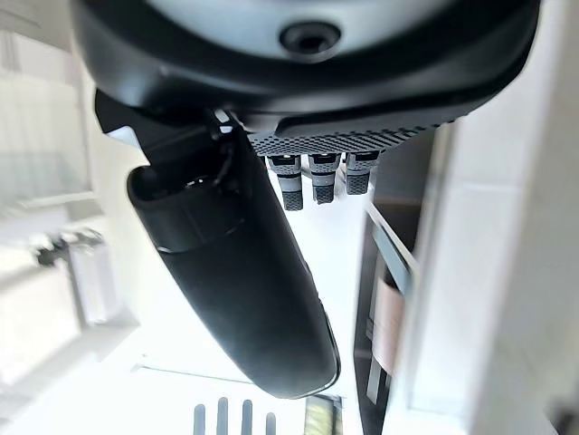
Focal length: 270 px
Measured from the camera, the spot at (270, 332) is 7.1 centimeters away.
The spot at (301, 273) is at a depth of 6.9 centimeters.
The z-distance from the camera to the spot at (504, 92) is 16.9 centimeters.
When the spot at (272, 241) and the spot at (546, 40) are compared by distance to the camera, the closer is the spot at (272, 241).
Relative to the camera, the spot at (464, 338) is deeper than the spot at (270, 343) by 12.6 centimeters.
